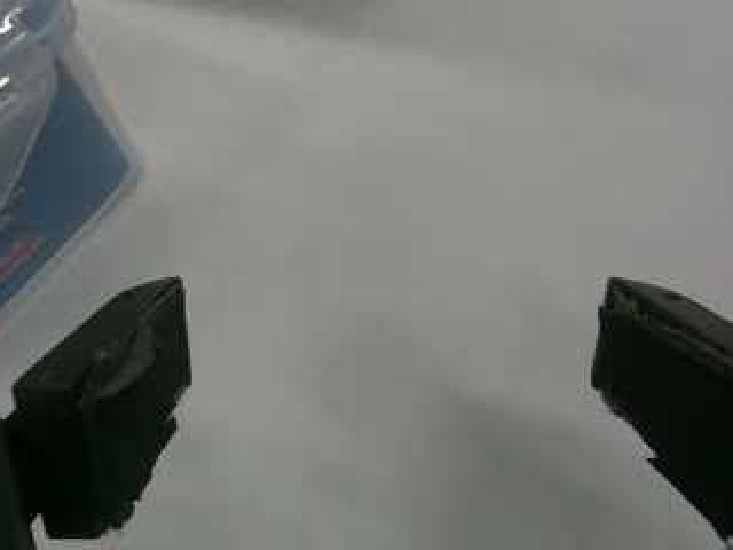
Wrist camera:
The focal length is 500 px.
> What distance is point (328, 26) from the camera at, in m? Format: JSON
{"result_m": 0.210}
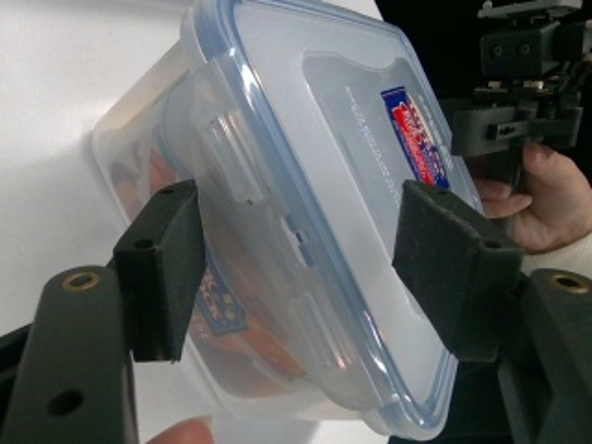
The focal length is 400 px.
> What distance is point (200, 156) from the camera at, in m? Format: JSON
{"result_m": 0.090}
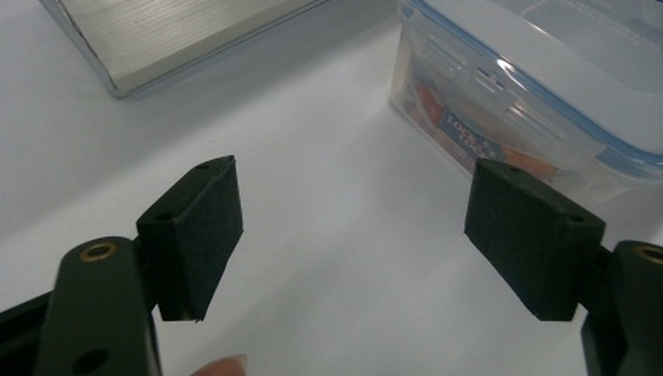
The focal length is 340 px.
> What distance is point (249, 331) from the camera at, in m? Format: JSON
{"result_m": 0.134}
